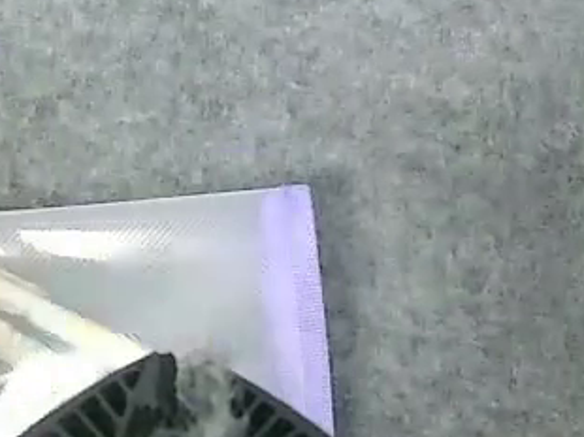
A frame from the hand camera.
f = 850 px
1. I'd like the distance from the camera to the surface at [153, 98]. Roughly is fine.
about 34 cm
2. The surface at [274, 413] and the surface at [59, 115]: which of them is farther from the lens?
the surface at [59, 115]
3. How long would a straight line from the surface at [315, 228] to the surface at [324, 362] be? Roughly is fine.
about 5 cm
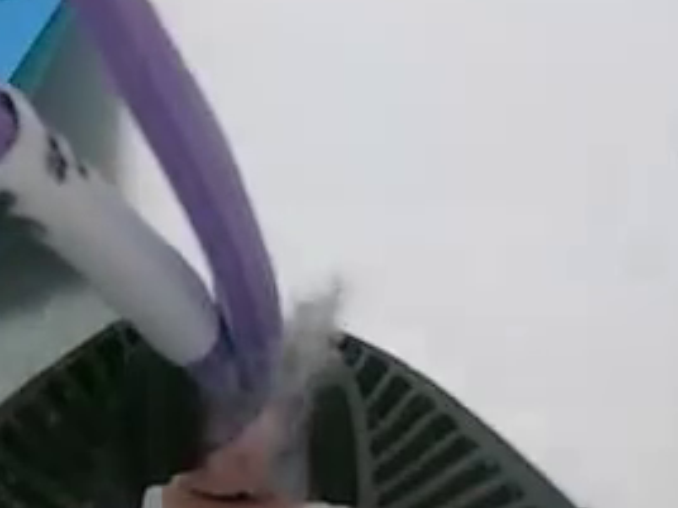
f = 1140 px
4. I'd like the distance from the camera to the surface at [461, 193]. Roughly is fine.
about 53 cm
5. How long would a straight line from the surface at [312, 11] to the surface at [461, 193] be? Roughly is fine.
about 11 cm
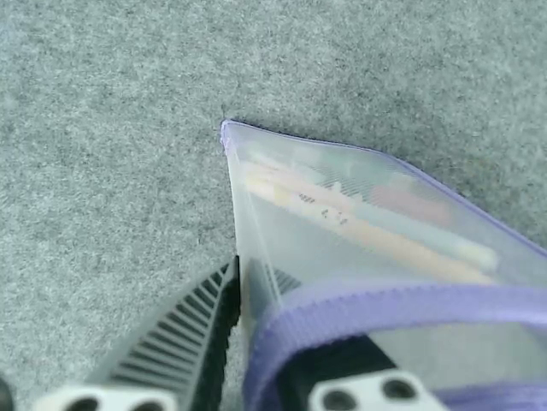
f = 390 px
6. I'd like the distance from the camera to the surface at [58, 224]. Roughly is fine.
about 26 cm
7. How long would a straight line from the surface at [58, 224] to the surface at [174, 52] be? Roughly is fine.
about 14 cm
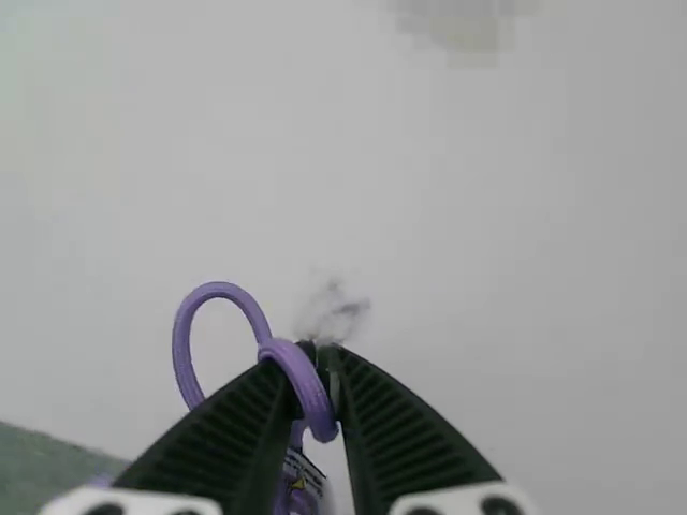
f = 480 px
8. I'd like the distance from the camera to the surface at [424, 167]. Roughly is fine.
about 27 cm
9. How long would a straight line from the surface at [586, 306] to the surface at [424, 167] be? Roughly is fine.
about 13 cm
